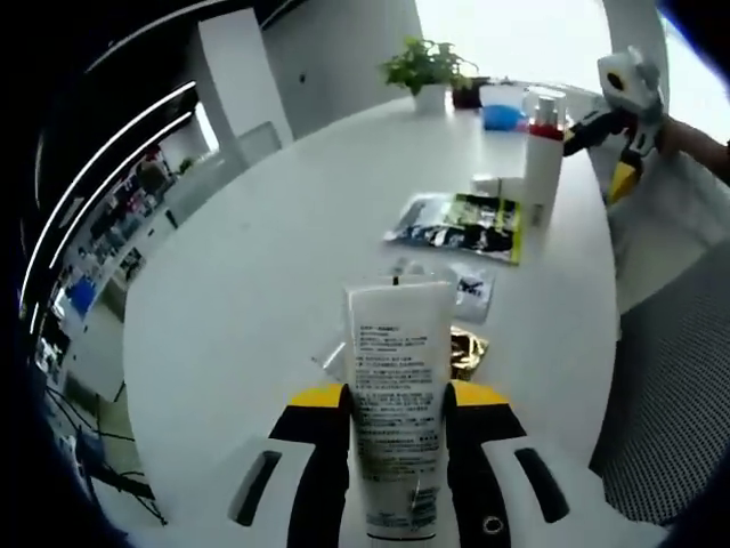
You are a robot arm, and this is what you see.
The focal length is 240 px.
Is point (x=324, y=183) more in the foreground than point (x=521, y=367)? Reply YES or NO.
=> NO
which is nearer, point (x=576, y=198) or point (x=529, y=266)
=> Point (x=529, y=266)
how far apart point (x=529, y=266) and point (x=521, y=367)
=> Roughly 4.3 inches
